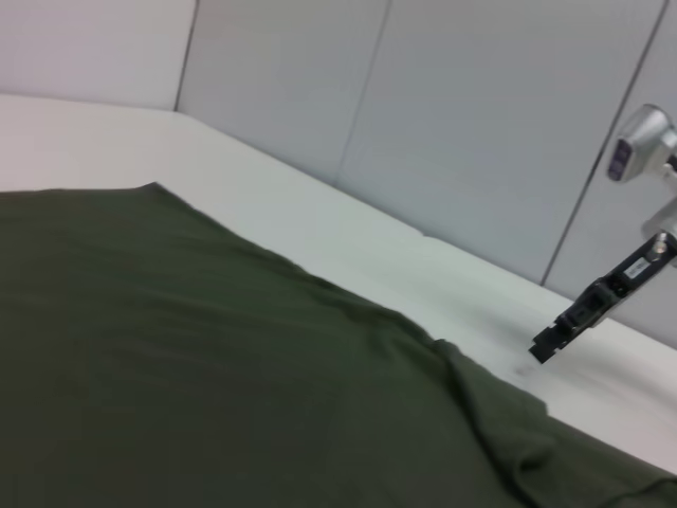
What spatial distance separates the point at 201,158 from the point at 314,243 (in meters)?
0.30

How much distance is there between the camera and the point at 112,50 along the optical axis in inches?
42.75

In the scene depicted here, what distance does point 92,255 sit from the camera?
1.876ft

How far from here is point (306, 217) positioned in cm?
87.8

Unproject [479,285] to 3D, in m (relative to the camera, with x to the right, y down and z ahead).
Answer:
(0.191, 0.035, 0.833)

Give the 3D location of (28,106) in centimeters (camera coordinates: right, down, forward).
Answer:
(-44.5, -22.3, 95.6)

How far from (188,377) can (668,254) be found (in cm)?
42.0

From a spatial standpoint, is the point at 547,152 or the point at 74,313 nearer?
the point at 74,313

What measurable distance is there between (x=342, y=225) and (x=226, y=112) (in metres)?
0.42

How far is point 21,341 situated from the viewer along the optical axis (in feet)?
1.39

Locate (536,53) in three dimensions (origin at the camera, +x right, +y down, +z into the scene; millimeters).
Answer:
(276, -275, 873)

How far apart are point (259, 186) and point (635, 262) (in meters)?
0.54

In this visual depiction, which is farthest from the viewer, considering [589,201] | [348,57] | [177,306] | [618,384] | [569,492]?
[348,57]

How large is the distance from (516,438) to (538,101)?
54.4 centimetres

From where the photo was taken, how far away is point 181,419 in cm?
40.0

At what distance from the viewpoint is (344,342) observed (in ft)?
1.84

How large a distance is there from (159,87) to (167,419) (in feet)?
3.01

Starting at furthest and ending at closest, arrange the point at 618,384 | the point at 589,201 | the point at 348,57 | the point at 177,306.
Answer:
the point at 348,57
the point at 589,201
the point at 618,384
the point at 177,306

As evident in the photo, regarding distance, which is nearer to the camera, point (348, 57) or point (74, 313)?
point (74, 313)

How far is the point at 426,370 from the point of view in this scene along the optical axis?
1.796 feet

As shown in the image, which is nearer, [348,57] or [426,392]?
[426,392]

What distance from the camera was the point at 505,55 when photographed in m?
0.90

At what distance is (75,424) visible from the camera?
1.207ft
